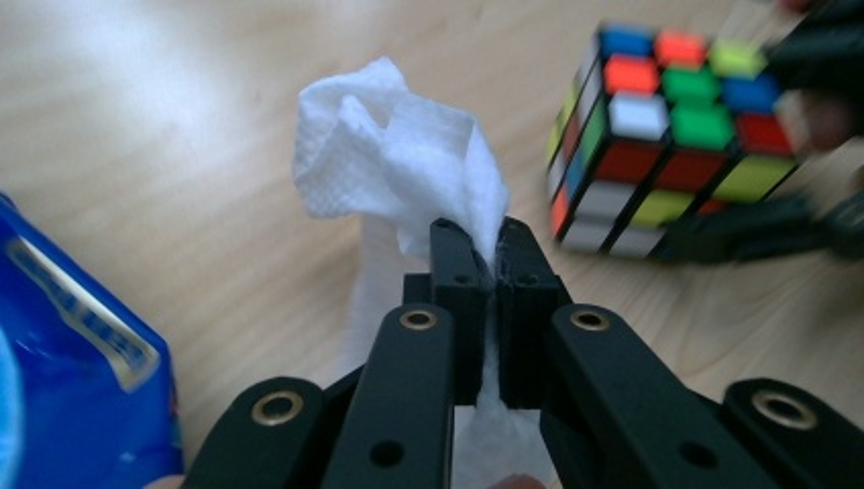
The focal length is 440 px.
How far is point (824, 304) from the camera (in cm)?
15.9
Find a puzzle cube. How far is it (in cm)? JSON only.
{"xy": [671, 147], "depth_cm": 12.1}
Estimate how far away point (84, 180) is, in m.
0.174
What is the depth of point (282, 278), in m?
0.153
